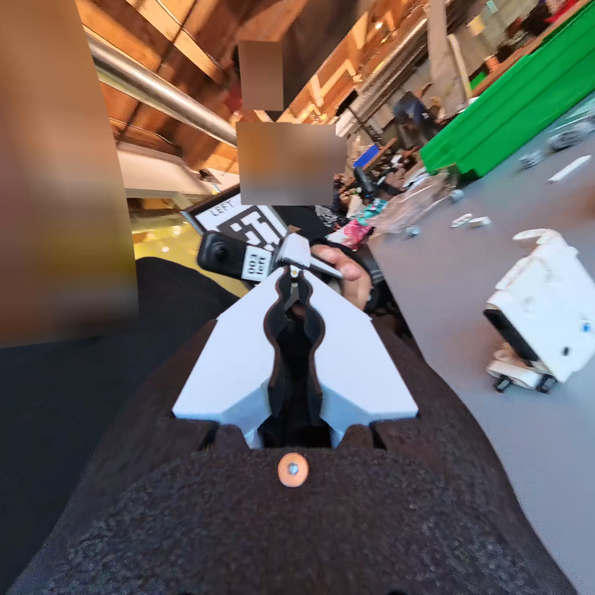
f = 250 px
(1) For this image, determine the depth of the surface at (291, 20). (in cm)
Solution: approx. 314.3 cm
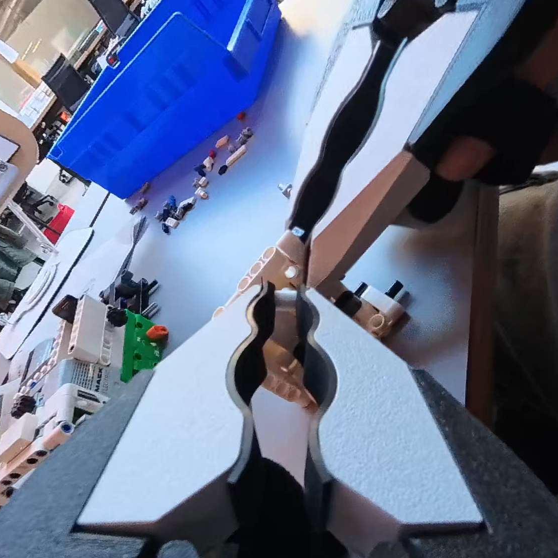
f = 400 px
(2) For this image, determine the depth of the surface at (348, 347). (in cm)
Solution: approx. 10.2 cm
